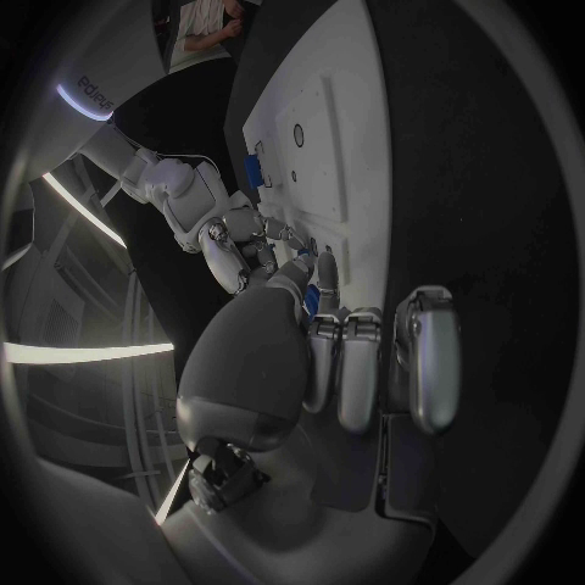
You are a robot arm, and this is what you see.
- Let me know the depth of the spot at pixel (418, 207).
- roughly 8.6 cm
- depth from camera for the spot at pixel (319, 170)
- roughly 14.5 cm
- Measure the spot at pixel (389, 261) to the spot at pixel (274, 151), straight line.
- roughly 22.4 cm
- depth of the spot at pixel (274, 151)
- roughly 23.1 cm
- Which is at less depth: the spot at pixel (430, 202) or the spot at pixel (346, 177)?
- the spot at pixel (430, 202)
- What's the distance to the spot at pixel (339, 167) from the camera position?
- roughly 12.4 cm
